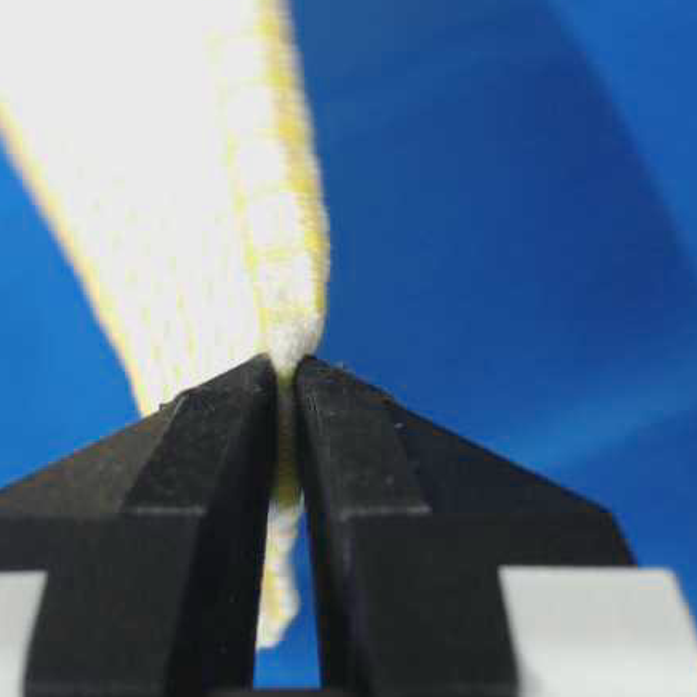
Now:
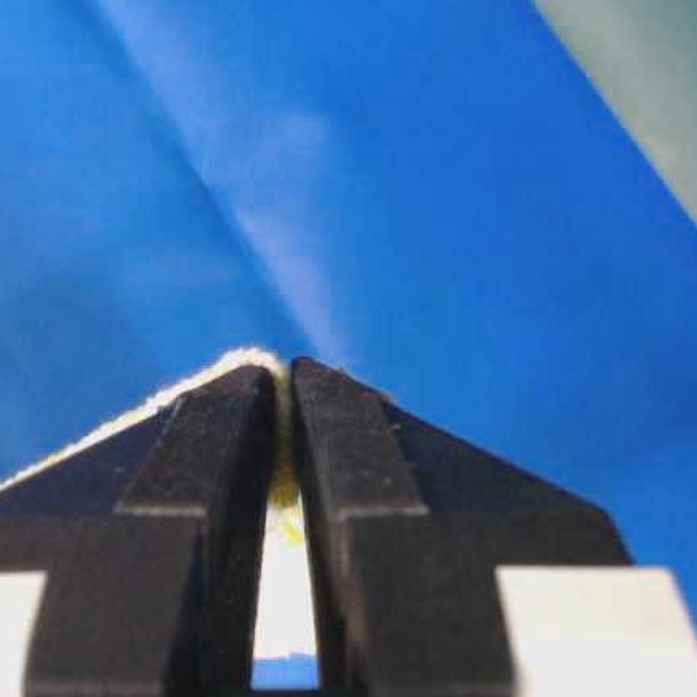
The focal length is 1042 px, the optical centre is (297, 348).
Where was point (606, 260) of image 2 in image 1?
out of view
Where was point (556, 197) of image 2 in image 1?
out of view
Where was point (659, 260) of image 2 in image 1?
out of view
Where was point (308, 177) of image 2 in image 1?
out of view
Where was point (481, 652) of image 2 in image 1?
on the gripper
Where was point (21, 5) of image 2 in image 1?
out of view
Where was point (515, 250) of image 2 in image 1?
out of view
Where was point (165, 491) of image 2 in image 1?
on the gripper
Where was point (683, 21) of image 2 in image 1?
out of view
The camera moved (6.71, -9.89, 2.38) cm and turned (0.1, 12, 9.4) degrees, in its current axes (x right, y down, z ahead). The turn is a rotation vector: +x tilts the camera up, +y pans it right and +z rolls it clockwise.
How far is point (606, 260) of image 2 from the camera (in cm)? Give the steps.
Match in image 1: out of view, so can't triangulate
Depth ≈ 31.8 cm
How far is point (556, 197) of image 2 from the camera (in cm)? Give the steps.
Match in image 1: out of view, so can't triangulate
Depth ≈ 32.5 cm
